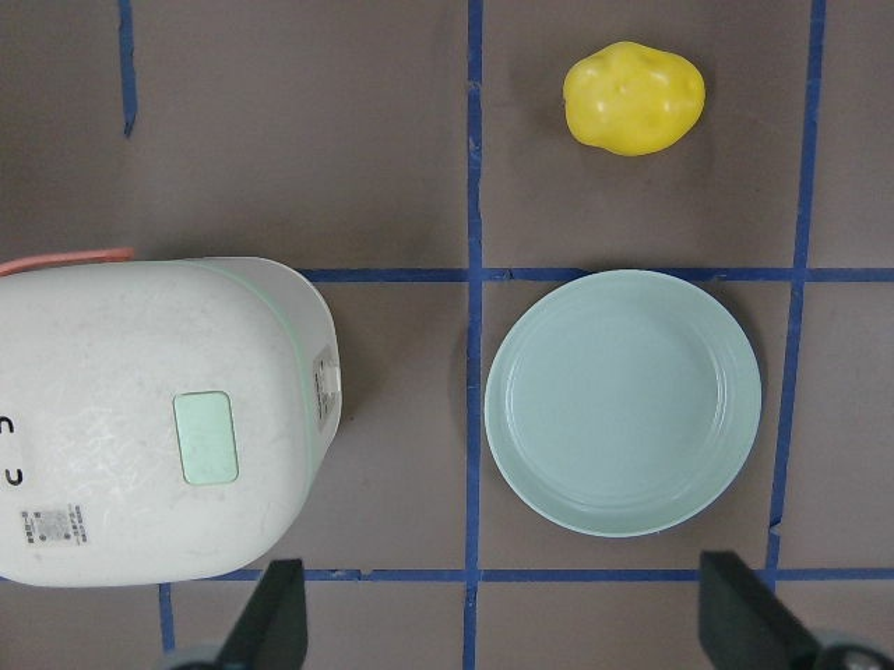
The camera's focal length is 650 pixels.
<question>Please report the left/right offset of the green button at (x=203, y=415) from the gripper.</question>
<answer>left by 13.0 cm</answer>
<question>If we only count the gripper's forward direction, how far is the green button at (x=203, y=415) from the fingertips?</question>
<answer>14.9 cm</answer>
